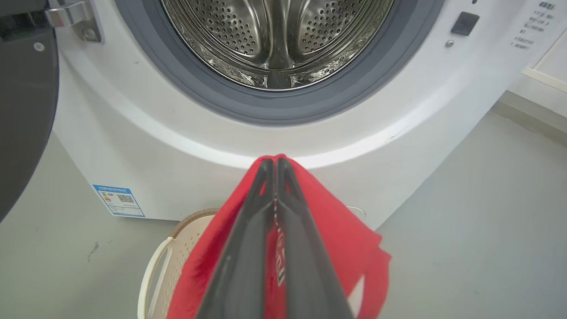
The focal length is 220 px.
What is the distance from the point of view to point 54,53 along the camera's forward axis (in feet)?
0.679

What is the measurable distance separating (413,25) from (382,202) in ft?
1.056

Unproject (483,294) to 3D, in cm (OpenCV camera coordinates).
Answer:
(47.0, 31.8, 51.3)

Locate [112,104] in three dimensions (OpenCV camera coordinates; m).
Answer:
(-0.225, -0.073, 0.284)

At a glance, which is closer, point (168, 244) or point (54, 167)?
point (168, 244)

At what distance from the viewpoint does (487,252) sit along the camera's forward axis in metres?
0.594

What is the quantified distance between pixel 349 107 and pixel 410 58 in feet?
0.305

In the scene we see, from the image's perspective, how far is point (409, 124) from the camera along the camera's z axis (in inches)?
12.43

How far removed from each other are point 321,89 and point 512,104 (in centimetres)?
169.6

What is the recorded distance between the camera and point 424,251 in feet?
1.881

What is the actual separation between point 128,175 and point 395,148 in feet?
1.467

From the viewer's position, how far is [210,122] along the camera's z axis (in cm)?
32.9

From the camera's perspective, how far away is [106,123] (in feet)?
0.994

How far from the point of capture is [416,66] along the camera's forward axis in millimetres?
272

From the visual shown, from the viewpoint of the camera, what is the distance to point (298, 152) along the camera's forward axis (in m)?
0.371

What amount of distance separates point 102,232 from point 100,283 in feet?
0.369

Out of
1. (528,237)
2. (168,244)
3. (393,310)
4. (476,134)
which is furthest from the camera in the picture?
(476,134)

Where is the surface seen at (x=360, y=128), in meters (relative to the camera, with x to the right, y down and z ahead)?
(0.117, -0.047, 0.338)

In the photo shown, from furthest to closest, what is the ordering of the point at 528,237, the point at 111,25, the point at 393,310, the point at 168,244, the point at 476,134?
1. the point at 476,134
2. the point at 528,237
3. the point at 393,310
4. the point at 168,244
5. the point at 111,25

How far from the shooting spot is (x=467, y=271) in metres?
0.549

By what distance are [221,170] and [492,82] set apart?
0.394 metres

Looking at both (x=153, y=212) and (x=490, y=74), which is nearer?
(x=490, y=74)

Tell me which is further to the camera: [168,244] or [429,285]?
[429,285]
